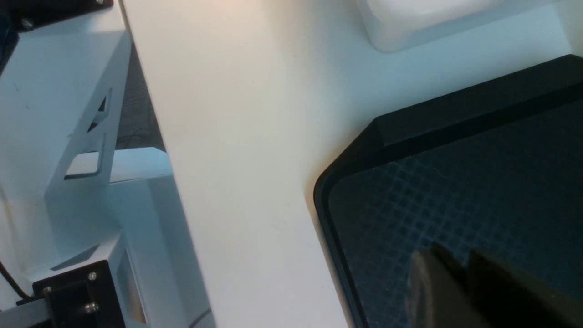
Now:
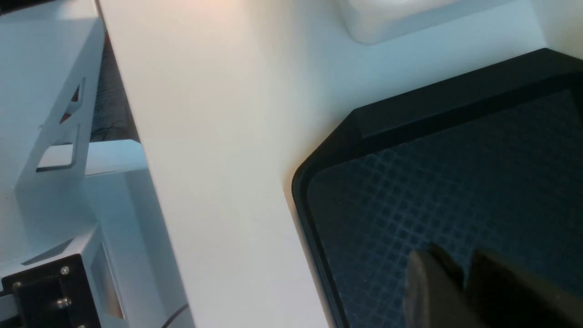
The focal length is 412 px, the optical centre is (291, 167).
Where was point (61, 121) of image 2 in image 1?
[88, 130]
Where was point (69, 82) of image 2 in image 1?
[97, 93]
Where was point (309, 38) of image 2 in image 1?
[331, 47]
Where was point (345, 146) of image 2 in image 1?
[366, 154]
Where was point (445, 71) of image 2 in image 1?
[468, 78]
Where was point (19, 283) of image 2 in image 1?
[49, 288]
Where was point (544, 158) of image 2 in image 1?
[570, 166]
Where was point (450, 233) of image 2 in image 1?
[474, 241]
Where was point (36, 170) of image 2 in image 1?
[64, 178]
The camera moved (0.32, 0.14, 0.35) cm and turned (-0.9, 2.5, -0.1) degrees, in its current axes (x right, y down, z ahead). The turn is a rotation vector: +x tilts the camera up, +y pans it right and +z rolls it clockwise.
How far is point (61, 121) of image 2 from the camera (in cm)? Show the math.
Match in image 1: (88, 130)
Lens distortion: small
Without the rotation = (88, 130) rotated by (0.9, -2.5, 0.1) degrees = (65, 122)
Parallax in x = 65 − 61 = 4 px, too small to triangulate
Depth ≈ 46.5 cm
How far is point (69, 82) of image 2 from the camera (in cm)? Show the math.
Match in image 1: (97, 93)
Lens distortion: small
Without the rotation = (97, 93) rotated by (0.9, -2.5, 0.1) degrees = (74, 84)
Parallax in x = 74 − 69 = 5 px, too small to triangulate
Depth ≈ 42.1 cm
